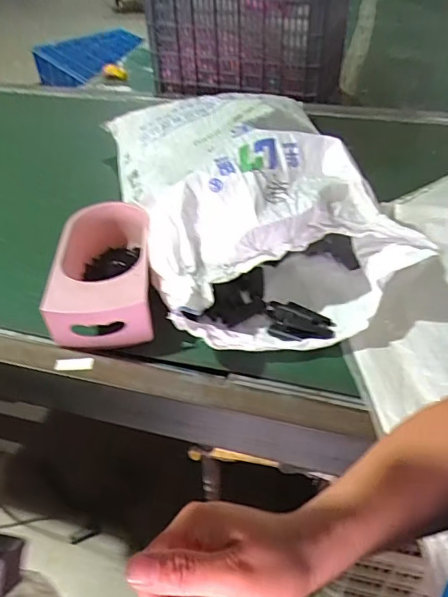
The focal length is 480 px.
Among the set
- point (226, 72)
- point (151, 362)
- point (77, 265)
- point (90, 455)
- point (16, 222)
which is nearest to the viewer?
point (151, 362)

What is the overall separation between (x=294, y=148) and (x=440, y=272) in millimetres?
352

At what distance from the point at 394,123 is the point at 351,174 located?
1.333 m

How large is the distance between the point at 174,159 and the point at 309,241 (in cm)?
44.1

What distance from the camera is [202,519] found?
0.921 ft

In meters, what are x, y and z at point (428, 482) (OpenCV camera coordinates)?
(0.140, 0.125, 0.330)

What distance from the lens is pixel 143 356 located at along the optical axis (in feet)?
2.455

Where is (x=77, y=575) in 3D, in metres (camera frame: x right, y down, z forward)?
(-0.390, 0.736, 1.286)

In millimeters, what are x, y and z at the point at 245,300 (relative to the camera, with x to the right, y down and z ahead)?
(38, 4, 837)

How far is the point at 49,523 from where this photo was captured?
4.626ft

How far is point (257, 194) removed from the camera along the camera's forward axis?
74.7cm

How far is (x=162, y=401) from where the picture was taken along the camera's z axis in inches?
26.55

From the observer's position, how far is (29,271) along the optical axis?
0.941m

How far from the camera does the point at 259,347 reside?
0.713 m

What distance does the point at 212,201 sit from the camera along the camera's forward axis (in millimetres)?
751

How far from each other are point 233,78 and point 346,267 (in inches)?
70.64

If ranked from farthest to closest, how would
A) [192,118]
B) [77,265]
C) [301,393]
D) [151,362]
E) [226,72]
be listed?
[226,72], [192,118], [77,265], [151,362], [301,393]

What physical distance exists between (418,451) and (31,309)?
697 millimetres

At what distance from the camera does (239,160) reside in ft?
2.519

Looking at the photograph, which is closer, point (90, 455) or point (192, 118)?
point (192, 118)

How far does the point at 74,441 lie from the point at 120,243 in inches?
32.84

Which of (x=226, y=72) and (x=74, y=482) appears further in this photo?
(x=226, y=72)

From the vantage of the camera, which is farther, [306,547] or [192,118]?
[192,118]
